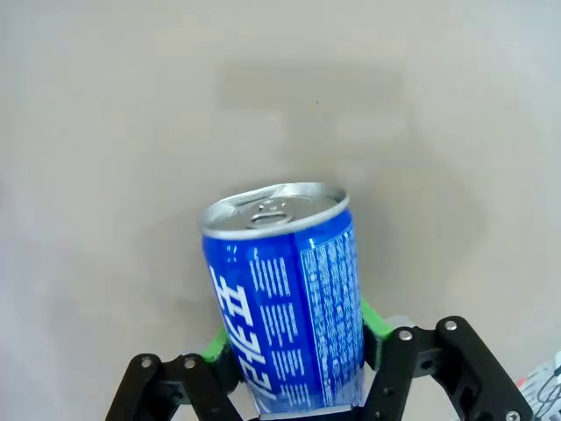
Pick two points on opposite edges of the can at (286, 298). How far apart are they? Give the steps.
Actual span ≈ 4.8 cm
Edges: (220, 307), (359, 289)
Span in the image = √((359 - 220)² + (307 - 289)²) = 140 px
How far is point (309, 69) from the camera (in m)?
0.119
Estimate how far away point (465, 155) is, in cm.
13.0
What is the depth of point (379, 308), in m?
0.153
